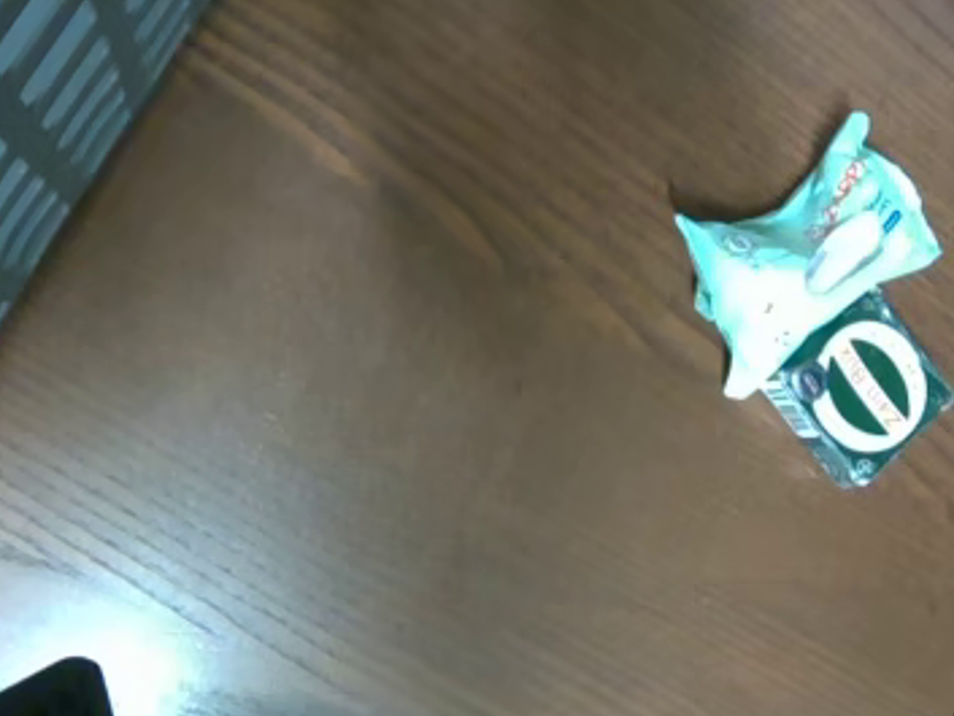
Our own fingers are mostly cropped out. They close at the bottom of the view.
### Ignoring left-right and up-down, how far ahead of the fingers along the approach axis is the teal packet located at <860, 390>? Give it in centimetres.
The teal packet located at <860, 390> is 26.9 centimetres ahead.

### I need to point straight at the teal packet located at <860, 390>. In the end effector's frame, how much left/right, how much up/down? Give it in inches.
To line the gripper up with the teal packet located at <860, 390> in its own frame, it should move 5.6 inches right and 3.5 inches down.

